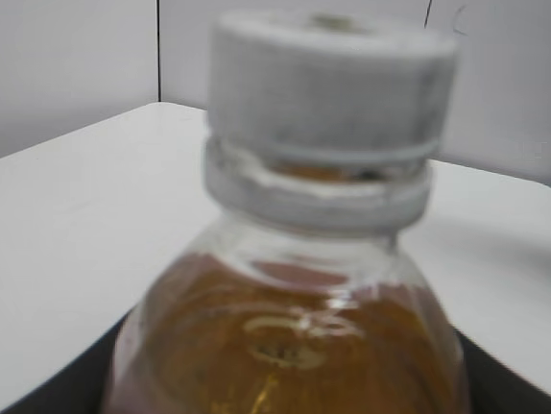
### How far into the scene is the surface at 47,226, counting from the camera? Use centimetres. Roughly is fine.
41

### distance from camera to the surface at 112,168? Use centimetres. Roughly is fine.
52

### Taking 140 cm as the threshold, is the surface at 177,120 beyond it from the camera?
Nope.

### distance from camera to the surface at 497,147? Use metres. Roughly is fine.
0.61

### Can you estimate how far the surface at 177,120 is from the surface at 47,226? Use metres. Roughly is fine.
0.32

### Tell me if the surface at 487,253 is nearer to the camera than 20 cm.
Nope.

